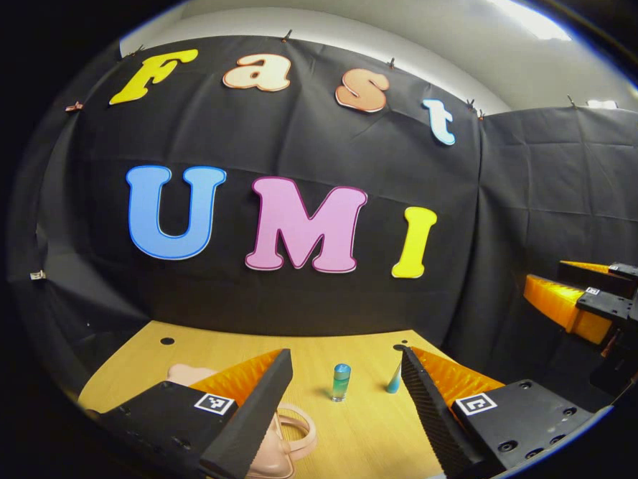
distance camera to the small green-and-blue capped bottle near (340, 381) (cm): 42.8
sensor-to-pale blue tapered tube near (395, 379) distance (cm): 47.4
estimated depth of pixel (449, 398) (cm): 6.3
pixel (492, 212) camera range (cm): 83.6
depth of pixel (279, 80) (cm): 63.0
